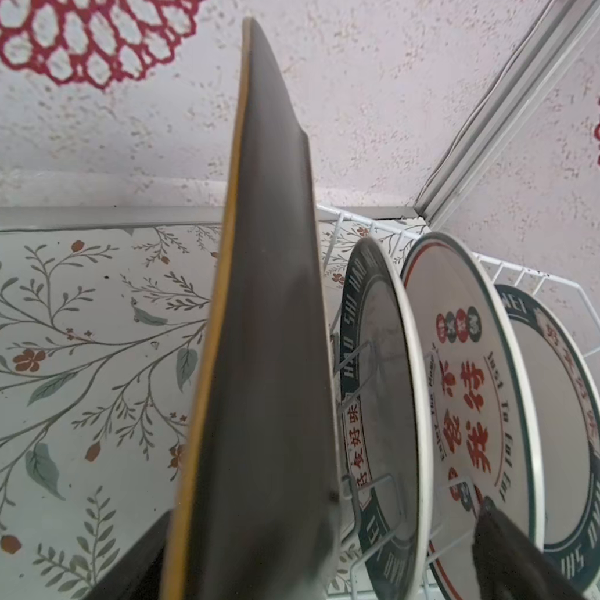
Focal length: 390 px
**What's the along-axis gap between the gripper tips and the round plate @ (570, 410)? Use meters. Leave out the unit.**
0.094

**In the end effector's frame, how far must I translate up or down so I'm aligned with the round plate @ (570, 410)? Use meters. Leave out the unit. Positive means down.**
0.045

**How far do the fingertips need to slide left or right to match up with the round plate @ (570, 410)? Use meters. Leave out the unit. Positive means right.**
0.122

